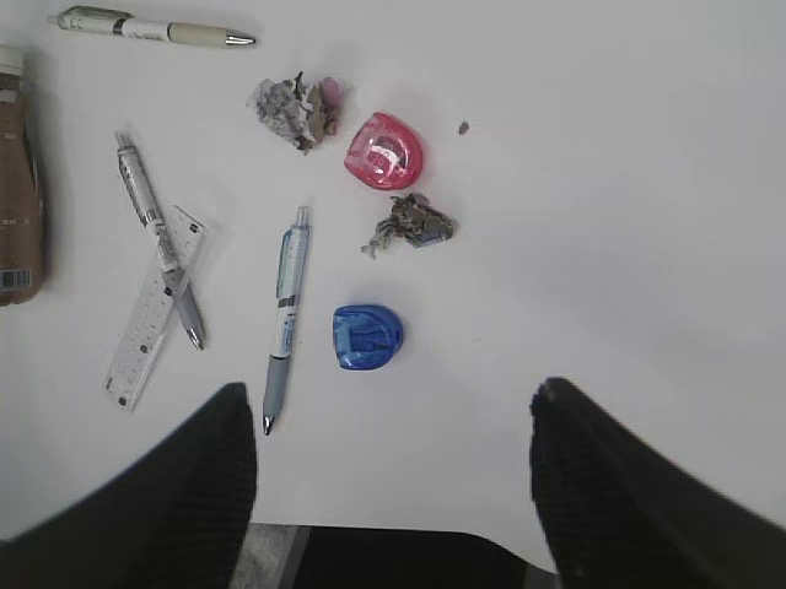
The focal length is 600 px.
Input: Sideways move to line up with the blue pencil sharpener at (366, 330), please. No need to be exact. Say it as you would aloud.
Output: Left: ten millimetres
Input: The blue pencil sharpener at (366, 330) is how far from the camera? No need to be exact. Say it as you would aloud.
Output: Three hundred forty-eight millimetres
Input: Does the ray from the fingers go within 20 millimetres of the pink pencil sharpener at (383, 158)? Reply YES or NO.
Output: YES
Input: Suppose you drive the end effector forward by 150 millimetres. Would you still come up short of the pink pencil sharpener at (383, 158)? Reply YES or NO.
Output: YES
